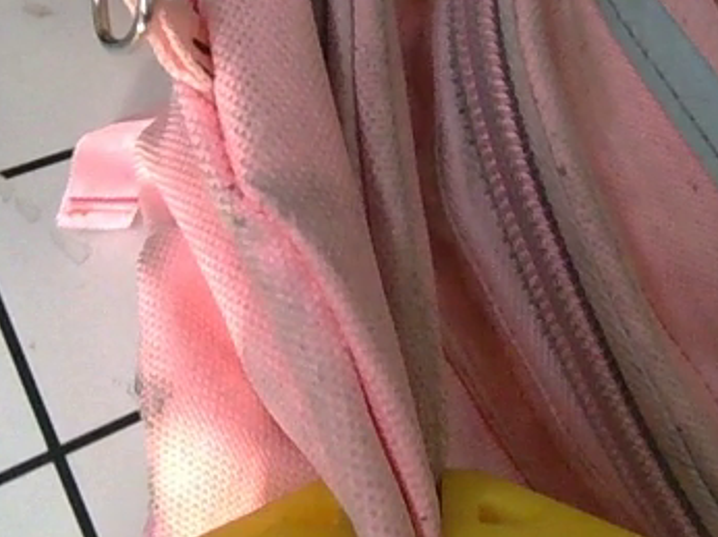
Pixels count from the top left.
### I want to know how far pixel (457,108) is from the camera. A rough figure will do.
111 mm

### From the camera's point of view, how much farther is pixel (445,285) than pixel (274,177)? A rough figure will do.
33 mm

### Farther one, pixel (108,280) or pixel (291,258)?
pixel (108,280)

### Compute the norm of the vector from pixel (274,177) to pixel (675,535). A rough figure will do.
76 mm

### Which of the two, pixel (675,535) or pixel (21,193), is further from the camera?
pixel (21,193)

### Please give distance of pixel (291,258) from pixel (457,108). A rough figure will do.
44 mm

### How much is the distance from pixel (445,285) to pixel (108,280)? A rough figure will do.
211 mm

